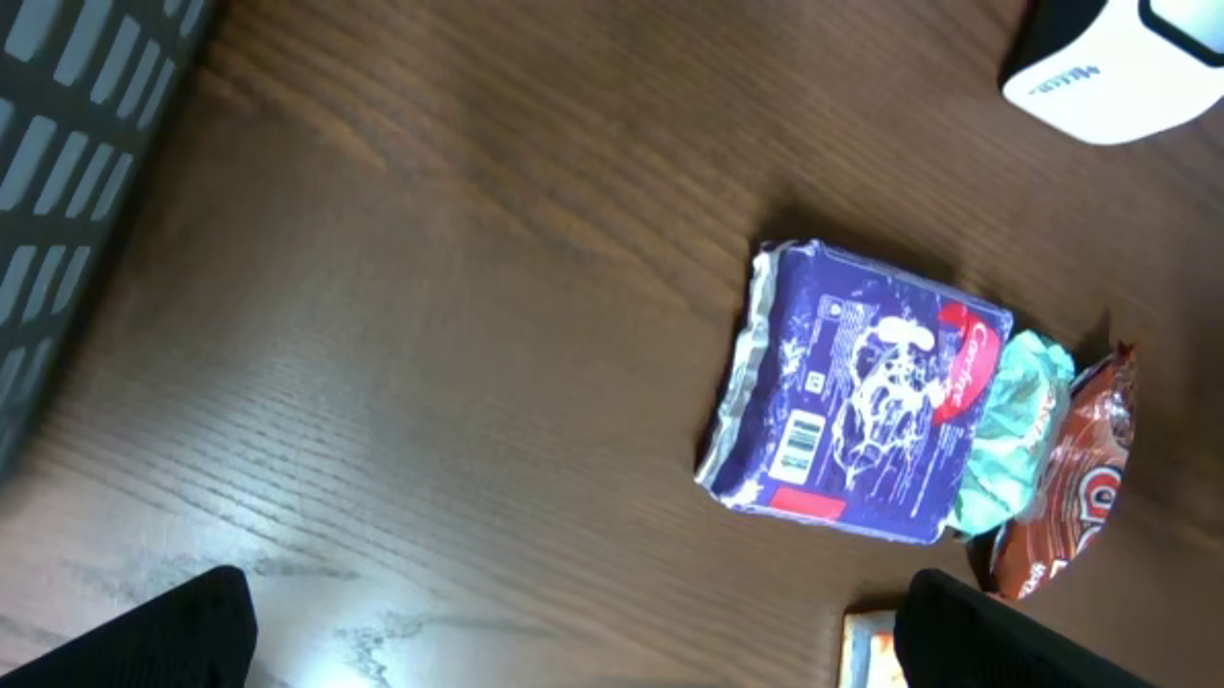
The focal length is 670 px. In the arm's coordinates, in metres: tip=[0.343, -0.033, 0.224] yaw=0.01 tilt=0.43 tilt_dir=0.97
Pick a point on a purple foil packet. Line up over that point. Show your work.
Purple foil packet: pixel (865, 358)
Going straight down, the gripper lands at: (445, 391)
Offset right in the picture ≈ 0.182 m
Offset up in the picture ≈ 0.019 m
Picture right, in the arm's axes = (cos(yaw), sin(yaw)) = (cos(0.01), sin(0.01)) = (1.000, 0.010)
Picture up, in the arm's axes = (-sin(yaw), cos(yaw)) = (-0.010, 1.000)
Move = offset right × picture right + offset up × picture up = 0.182 × (1.000, 0.010) + 0.019 × (-0.010, 1.000) = (0.182, 0.021) m
Goal = tip + move = (0.343, -0.033) + (0.182, 0.021) = (0.525, -0.012) m
Length of the move = √(0.182² + 0.021²) = 0.183 m
Lined up before the move (within 0.02 m)? 0.183 ≥ 0.02, so no
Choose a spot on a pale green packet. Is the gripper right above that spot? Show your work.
Pale green packet: pixel (1025, 411)
Going straight down, the gripper lands at: (445, 391)
Offset right in the picture ≈ 0.297 m
Offset up in the picture ≈ -0.012 m
Picture right, in the arm's axes = (cos(yaw), sin(yaw)) = (cos(0.01), sin(0.01)) = (1.000, 0.010)
Picture up, in the arm's axes = (-sin(yaw), cos(yaw)) = (-0.010, 1.000)
Move = offset right × picture right + offset up × picture up = 0.297 × (1.000, 0.010) + (-0.012) × (-0.010, 1.000) = (0.297, -0.009) m
Goal = tip + move = (0.343, -0.033) + (0.297, -0.009) = (0.640, -0.042) m
Length of the move = √(0.297² + (-0.009)²) = 0.297 m
Lined up (within 0.02 m)? 0.297 ≥ 0.02, so no
